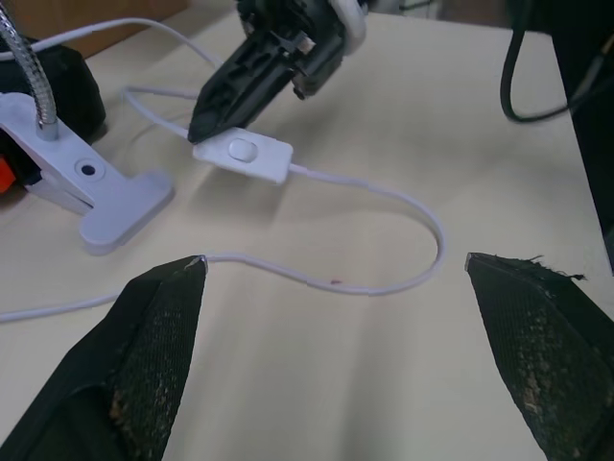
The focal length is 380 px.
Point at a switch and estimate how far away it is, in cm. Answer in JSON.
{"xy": [241, 154], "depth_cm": 21.5}
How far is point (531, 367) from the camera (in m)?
0.075
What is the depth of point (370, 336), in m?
0.202
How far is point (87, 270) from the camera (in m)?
0.228
